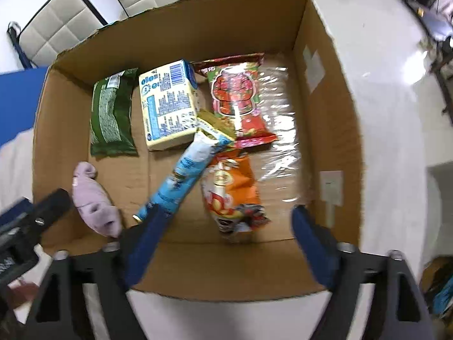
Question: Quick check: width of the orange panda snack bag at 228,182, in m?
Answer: About 0.047m across.

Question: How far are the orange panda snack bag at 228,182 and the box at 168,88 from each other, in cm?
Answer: The distance is about 11.1cm.

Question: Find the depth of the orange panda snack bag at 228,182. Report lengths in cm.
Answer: 16.2cm.

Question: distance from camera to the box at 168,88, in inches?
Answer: I'd estimate 7.2in.

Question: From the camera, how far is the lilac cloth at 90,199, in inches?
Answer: Depth: 7.3in.

